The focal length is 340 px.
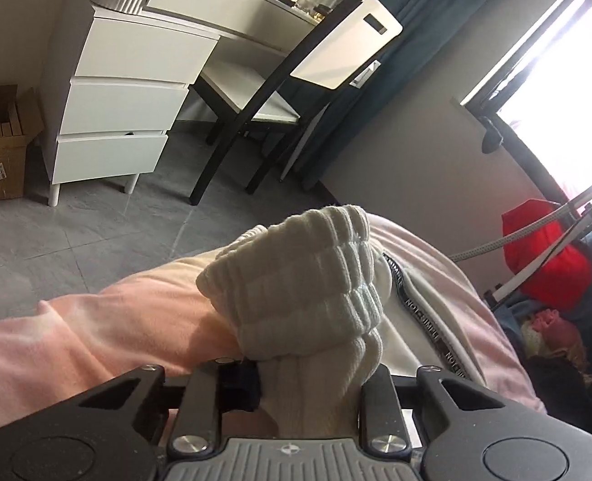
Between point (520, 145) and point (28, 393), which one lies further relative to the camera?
point (520, 145)

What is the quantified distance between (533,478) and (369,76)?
1.606 meters

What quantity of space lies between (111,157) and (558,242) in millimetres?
1292

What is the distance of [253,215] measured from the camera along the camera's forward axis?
1.416 meters

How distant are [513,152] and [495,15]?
69.7 cm

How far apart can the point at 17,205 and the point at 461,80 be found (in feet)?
5.981

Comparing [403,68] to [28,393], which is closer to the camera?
[28,393]

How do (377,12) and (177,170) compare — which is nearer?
(377,12)

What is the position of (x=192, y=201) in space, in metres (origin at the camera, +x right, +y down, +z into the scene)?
(-0.391, -0.150, 1.236)

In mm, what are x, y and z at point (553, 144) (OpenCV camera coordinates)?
(1204, -476, 1204)

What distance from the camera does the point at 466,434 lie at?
5.6 cm

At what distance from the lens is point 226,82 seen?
3.637 feet

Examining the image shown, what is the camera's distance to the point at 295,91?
5.305ft

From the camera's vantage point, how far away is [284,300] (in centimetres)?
10.1

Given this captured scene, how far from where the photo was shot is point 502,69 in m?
1.247

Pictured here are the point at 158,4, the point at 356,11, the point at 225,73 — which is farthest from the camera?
the point at 225,73

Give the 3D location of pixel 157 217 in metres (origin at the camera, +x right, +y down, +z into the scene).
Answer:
(-0.473, -0.085, 1.095)

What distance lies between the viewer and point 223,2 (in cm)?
67.4

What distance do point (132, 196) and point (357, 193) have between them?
108.5cm

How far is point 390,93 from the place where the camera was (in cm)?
146.1

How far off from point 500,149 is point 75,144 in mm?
1579

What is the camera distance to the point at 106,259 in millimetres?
868

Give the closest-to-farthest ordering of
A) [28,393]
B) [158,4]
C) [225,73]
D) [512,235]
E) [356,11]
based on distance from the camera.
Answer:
[28,393] → [158,4] → [356,11] → [512,235] → [225,73]
